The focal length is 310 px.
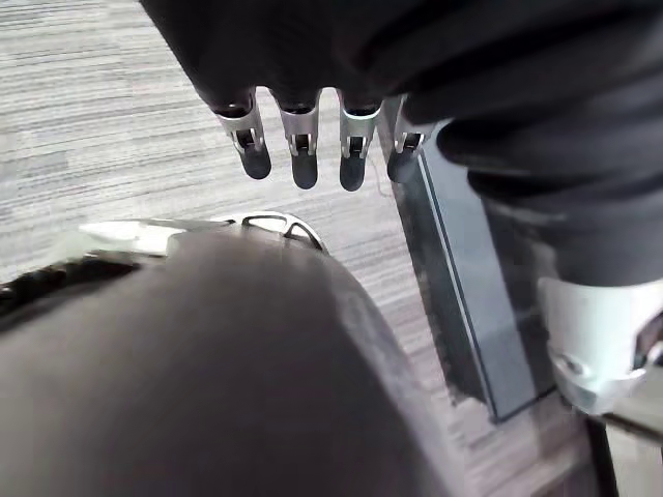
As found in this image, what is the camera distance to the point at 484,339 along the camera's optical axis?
0.57 metres

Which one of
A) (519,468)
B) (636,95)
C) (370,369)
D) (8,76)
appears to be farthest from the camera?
(519,468)

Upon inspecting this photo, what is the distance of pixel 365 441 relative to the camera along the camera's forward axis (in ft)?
0.27

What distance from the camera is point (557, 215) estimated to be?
6.9cm

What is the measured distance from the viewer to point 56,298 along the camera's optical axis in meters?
0.12

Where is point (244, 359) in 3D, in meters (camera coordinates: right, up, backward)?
(-0.029, -0.031, -0.095)

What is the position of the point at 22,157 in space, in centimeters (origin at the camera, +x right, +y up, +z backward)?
(-51.2, 16.0, -50.0)

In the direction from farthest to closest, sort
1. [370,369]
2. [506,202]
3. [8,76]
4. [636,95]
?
1. [8,76]
2. [370,369]
3. [506,202]
4. [636,95]

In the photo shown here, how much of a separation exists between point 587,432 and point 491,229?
67.0cm

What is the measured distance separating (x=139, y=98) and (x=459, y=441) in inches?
37.05

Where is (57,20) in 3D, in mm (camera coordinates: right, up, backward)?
(-482, 404, -523)

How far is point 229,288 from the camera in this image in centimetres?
12.4

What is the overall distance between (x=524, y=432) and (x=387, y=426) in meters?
0.88

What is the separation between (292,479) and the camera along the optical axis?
0.07 meters

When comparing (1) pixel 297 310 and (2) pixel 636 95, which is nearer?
(2) pixel 636 95

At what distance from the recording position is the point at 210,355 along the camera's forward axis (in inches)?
3.75

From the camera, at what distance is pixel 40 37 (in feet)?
1.69

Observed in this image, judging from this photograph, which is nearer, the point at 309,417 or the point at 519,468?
the point at 309,417

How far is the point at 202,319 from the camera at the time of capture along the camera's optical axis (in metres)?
0.11

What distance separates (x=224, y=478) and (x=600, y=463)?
1.16m

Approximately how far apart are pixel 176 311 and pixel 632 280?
0.432ft

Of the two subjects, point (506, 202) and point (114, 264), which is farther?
point (114, 264)

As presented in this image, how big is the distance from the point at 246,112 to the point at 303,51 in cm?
4.7
